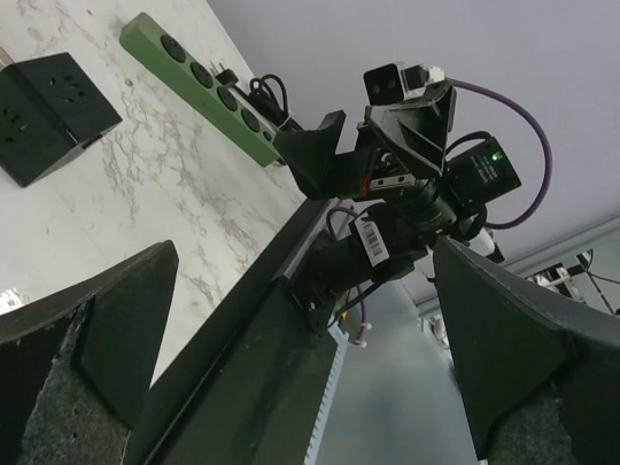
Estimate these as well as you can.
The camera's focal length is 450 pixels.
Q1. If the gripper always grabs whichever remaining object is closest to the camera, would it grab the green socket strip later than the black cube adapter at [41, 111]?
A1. yes

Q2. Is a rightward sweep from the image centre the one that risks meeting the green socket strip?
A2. no

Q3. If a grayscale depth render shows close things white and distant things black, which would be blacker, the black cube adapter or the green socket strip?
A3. the green socket strip

